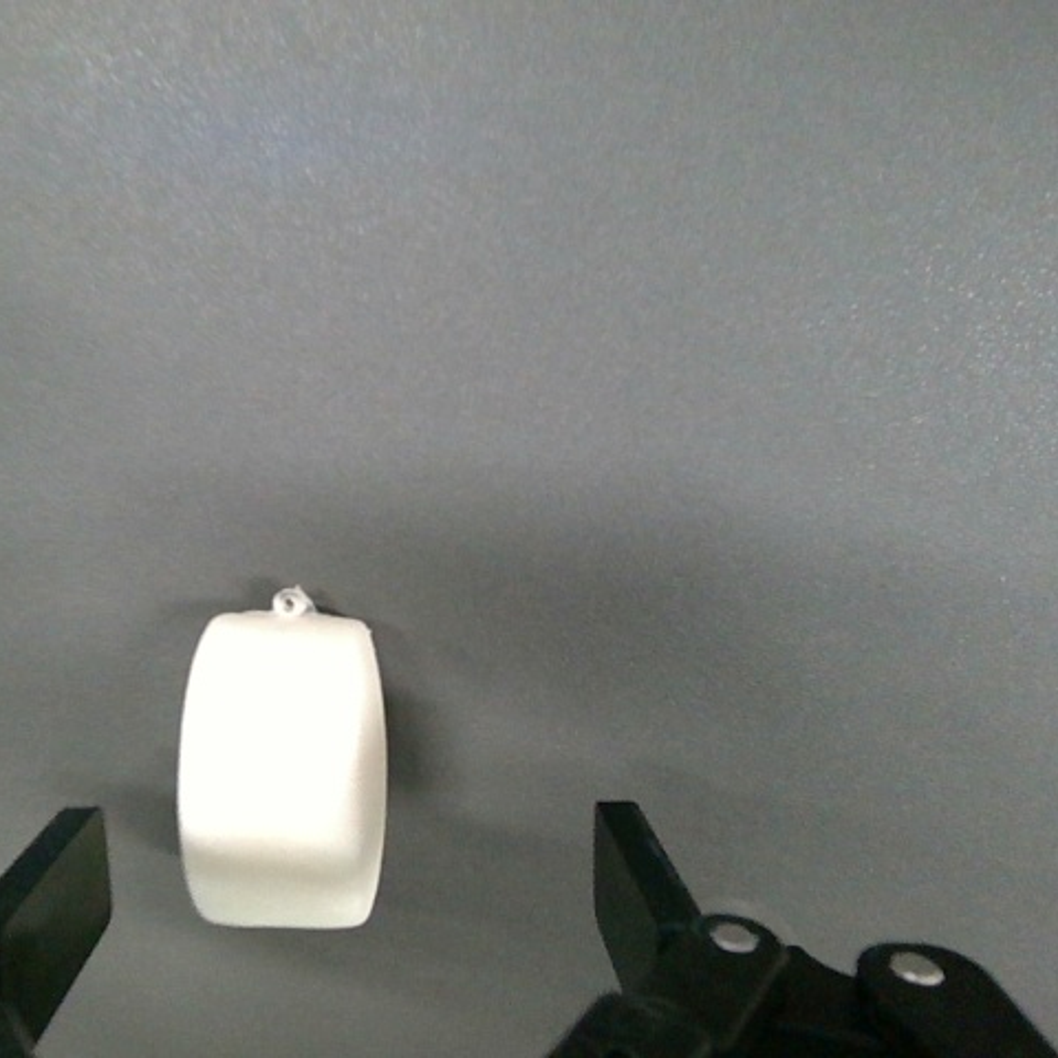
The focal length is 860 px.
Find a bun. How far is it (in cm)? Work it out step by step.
Location: (283, 768)
Endpoints: (283, 589), (283, 926)
Span in pixels = 926 − 589 = 337 px
Physical span ≈ 6.4 cm
Depth = focal length × physical span ÷ span in pixels = 860 × 6.4 ÷ 337 = 16.3 cm
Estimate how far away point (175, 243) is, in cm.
16.7
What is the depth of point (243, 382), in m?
0.173
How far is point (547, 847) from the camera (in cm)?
19.6
